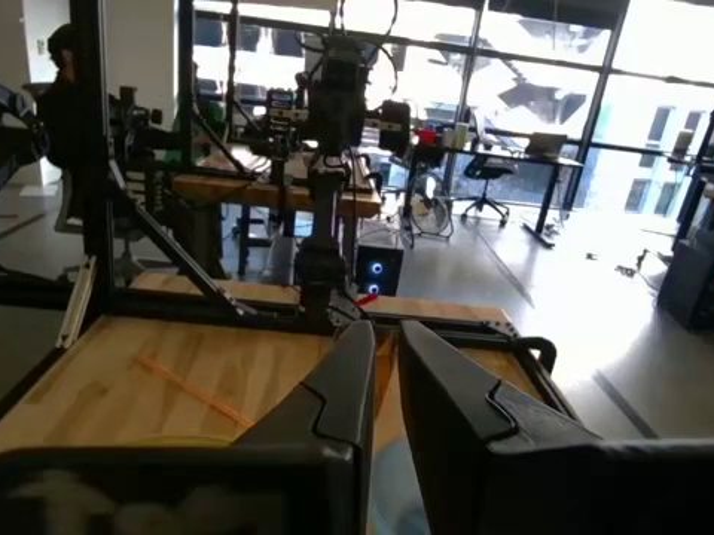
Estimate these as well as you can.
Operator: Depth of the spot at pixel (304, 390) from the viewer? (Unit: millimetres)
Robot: 73
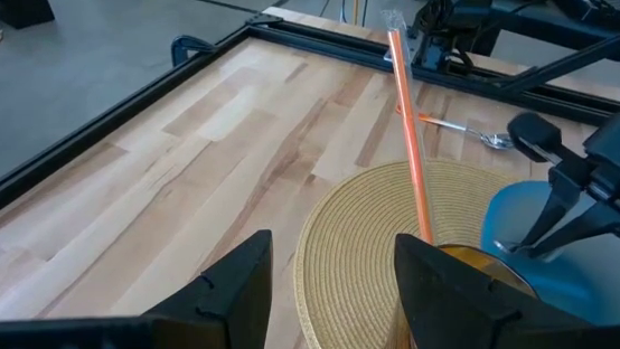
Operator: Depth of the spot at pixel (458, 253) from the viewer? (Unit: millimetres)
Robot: 247
